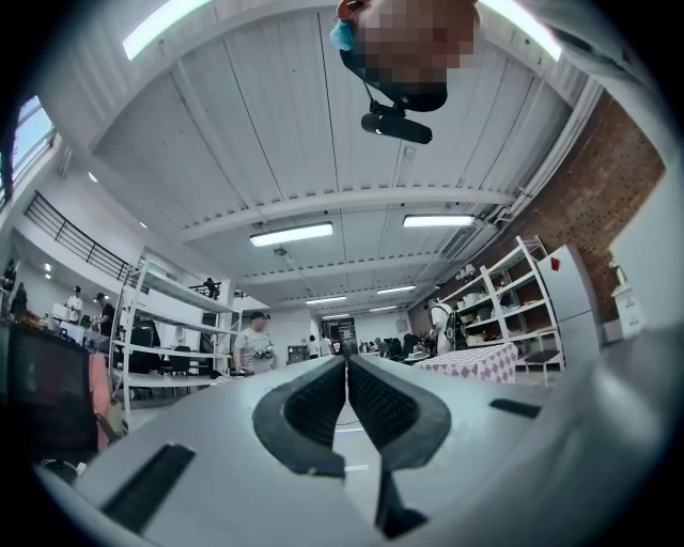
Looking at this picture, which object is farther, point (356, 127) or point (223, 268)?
point (223, 268)

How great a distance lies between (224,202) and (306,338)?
4547 millimetres

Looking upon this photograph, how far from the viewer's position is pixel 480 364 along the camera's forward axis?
824 mm

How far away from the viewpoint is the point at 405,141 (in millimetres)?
1400

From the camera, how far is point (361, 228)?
2.70m

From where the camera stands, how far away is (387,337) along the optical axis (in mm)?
5317

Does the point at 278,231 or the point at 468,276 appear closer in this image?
the point at 278,231

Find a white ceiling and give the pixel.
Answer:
(268, 128)

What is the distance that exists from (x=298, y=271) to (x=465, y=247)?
3.79 m

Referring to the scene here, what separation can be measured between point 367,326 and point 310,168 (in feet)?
16.58

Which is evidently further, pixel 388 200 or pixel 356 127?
pixel 388 200

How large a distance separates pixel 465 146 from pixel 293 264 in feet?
11.51

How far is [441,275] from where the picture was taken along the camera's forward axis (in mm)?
4722

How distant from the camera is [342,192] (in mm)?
1967

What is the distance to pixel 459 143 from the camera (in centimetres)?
135.6

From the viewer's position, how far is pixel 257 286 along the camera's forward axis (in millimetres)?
4139

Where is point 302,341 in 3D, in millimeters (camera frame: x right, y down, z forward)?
(-1369, 2236, 5070)

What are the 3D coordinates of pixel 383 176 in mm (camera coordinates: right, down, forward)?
(495, -1242, 1824)
